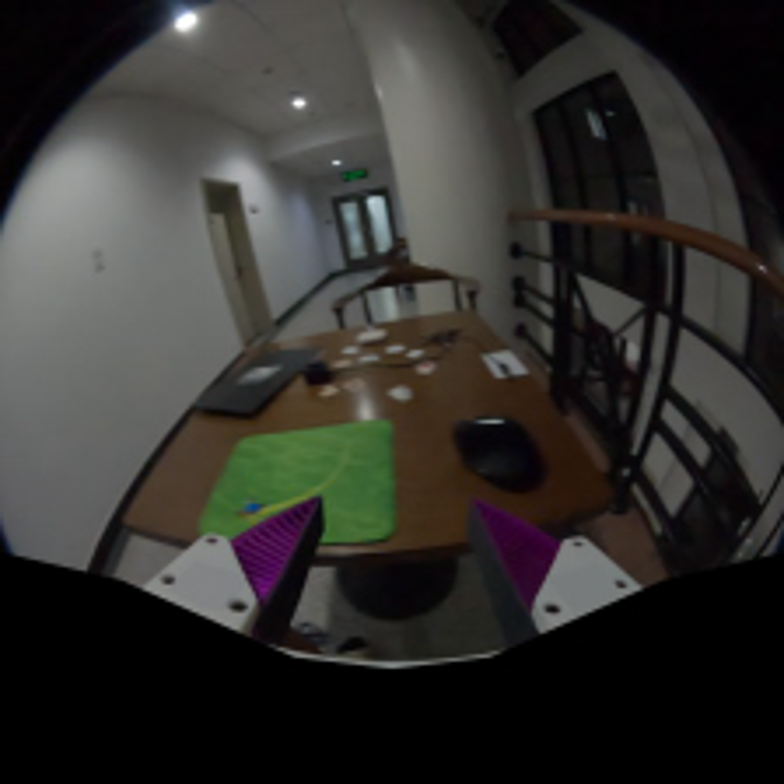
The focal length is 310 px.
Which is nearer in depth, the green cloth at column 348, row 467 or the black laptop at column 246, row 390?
the green cloth

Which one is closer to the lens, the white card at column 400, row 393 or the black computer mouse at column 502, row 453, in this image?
the black computer mouse

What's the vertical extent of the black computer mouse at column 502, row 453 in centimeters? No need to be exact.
about 6 centimetres

